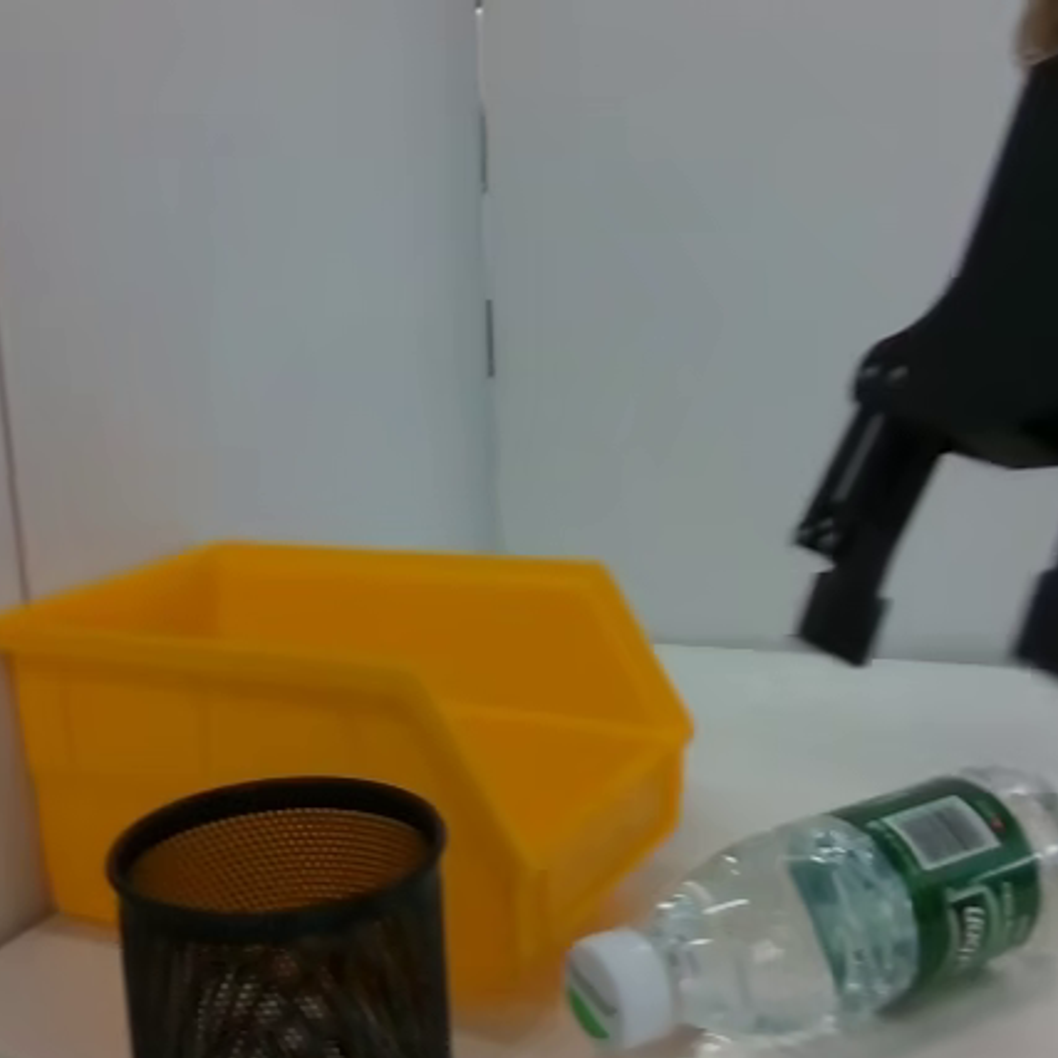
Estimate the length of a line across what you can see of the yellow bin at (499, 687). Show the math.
Actual span ≈ 23.5 cm
Edge pixels: (29, 754), (679, 789)
Span in the image = √((679 − 29)² + (789 − 754)²) = 651 px
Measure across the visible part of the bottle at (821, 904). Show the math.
Actual span ≈ 6.1 cm
Edge pixels: (794, 822), (860, 1022)
Span in the image = √((860 − 794)² + (1022 − 822)²) = 211 px
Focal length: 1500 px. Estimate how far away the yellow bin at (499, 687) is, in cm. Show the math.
Distance from the camera = focal length × actual span ÷ span in the image = 1500 × 23.5 ÷ 651 = 54.1 cm
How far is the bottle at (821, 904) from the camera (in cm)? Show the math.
Distance from the camera = focal length × actual span ÷ span in the image = 1500 × 6.1 ÷ 211 = 43.4 cm
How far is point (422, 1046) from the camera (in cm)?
36.2
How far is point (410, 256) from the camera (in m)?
0.791
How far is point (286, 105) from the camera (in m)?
0.679
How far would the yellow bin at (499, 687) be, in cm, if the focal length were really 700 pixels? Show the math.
Distance from the camera = focal length × actual span ÷ span in the image = 700 × 23.5 ÷ 651 = 25.3 cm
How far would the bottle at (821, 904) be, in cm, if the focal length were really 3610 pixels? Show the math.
Distance from the camera = focal length × actual span ÷ span in the image = 3610 × 6.1 ÷ 211 = 104.4 cm
